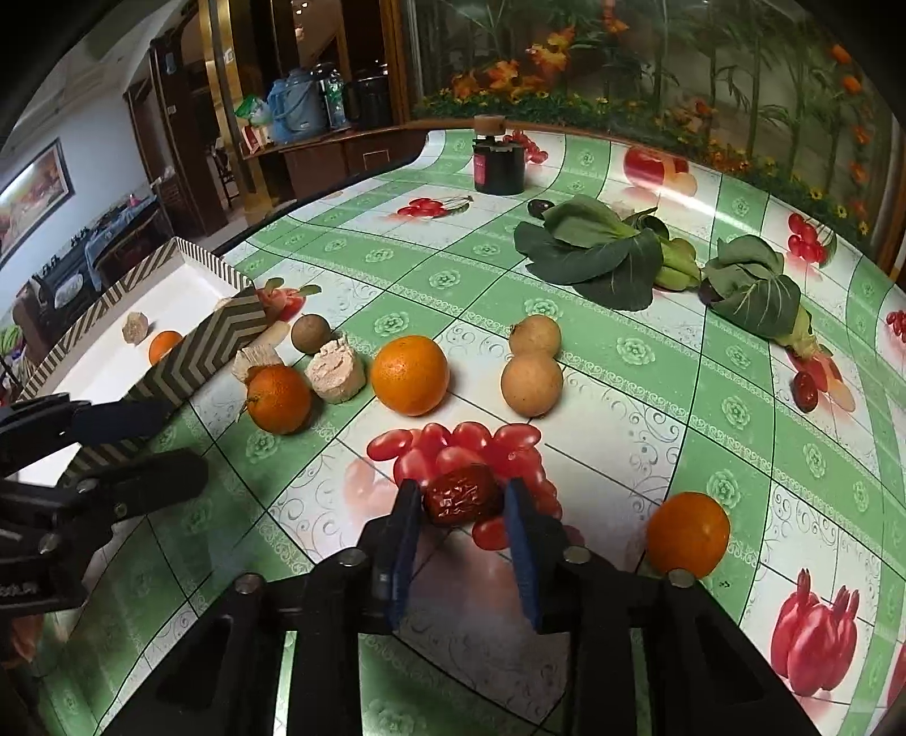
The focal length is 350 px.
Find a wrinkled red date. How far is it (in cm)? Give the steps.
Location: (467, 494)
Edge pixels: (453, 470), (470, 521)
Span in the image = sqrt((470 - 453)**2 + (521 - 470)**2) = 54 px
Real span ~ 1.9 cm
Distance from the camera = focal length * real span / span in the image = 350 * 1.9 / 54 = 12.3 cm
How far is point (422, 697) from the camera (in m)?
0.085
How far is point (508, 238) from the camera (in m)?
0.258
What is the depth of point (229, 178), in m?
2.834
